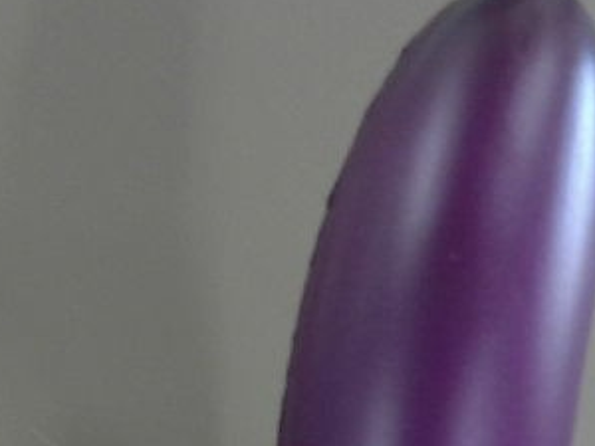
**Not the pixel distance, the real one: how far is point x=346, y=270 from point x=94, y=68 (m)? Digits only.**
0.199

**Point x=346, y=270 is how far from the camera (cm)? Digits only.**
12.7

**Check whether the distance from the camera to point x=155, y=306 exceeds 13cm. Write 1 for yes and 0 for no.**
1

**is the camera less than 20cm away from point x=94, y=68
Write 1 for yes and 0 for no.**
0

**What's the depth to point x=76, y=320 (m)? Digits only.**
0.284

